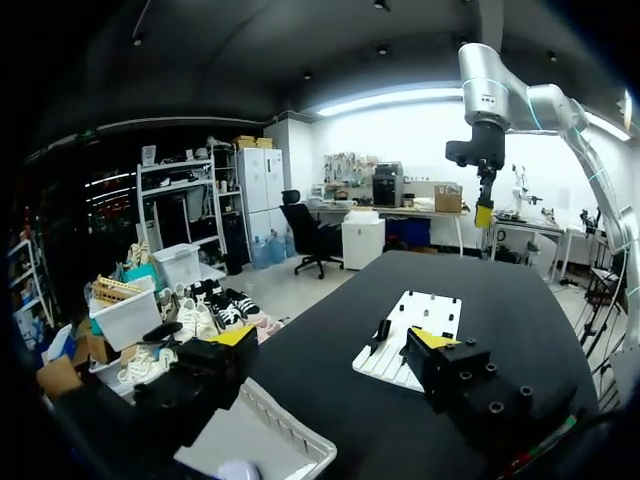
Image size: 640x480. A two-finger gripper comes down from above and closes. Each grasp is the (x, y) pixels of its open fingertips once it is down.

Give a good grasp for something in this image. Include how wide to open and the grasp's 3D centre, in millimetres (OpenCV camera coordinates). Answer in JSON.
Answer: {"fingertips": [[364, 336], [398, 343]], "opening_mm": 68, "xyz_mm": [85, 162, 361]}

